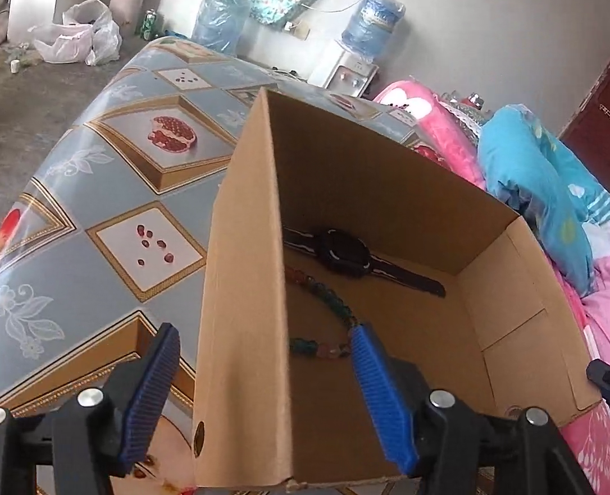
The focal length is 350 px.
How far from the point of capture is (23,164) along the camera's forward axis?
705 millimetres

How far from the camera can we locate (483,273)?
359mm

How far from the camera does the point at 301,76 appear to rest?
2.015m

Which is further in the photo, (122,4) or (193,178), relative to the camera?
(122,4)

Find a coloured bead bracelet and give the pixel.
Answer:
[336,307]

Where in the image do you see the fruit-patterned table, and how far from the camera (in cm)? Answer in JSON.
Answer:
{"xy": [81, 262], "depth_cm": 18.6}

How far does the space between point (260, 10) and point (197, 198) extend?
1.900 meters

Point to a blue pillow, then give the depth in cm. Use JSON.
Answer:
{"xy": [536, 184], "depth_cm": 49.3}

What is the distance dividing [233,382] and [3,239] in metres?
0.199

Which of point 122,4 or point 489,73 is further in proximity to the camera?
point 489,73

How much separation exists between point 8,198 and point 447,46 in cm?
243.1

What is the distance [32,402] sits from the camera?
0.401 ft

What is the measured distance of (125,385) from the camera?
74mm

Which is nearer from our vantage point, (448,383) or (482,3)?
(448,383)

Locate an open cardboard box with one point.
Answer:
(244, 262)

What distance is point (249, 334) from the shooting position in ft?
0.391

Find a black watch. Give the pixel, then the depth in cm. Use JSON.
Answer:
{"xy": [345, 251], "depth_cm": 29.8}

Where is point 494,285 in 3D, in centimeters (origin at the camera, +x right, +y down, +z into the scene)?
(21.2, 4.2, 34.2)

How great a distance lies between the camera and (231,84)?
45.0 centimetres

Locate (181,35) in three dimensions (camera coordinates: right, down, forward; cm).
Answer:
(-69.2, -126.1, 166.4)

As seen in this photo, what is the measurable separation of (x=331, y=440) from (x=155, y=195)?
0.724ft

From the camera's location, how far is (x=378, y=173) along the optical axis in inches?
10.75
